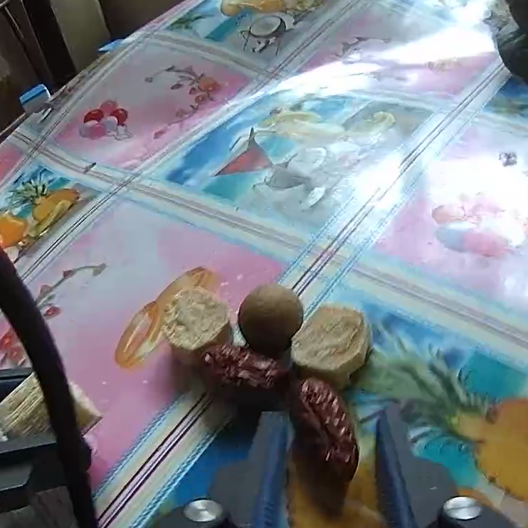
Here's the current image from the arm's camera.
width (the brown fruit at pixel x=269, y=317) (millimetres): 20
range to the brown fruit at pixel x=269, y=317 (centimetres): 14
